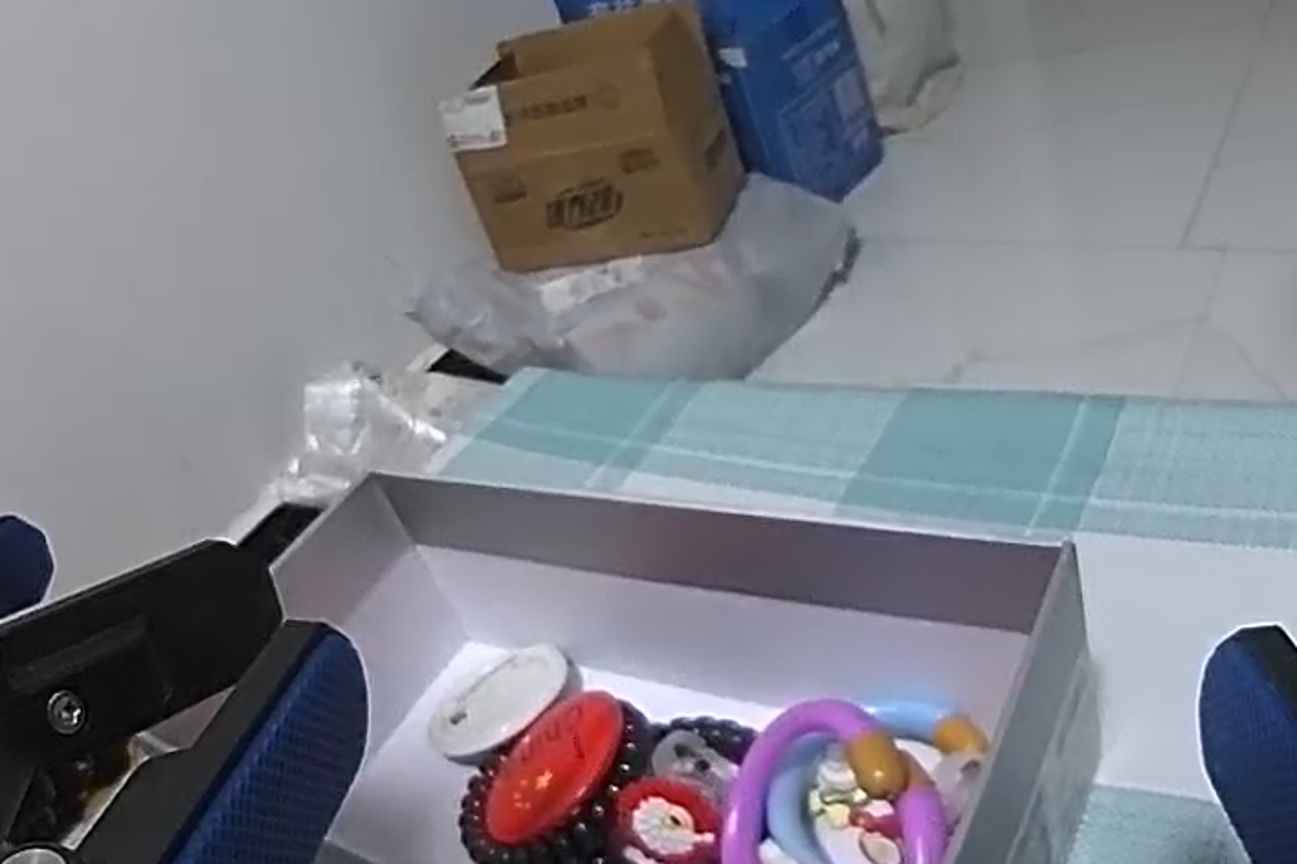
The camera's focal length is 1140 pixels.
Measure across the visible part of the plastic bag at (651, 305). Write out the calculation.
Actual span ~ 43.5 cm
Edges: (473, 359), (854, 244)
Apparent span = sqrt((854 - 473)**2 + (359 - 244)**2) = 398 px
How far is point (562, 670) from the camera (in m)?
0.27
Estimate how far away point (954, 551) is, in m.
0.20
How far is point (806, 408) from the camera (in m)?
0.36
